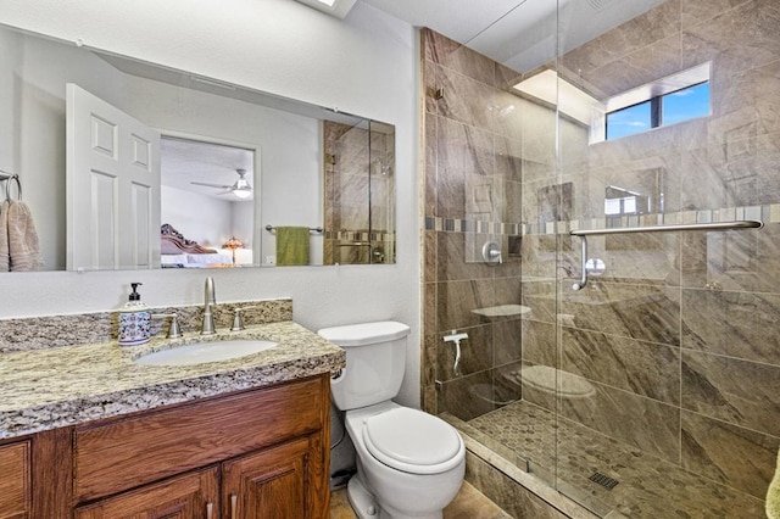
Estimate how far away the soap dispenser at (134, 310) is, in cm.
114.2
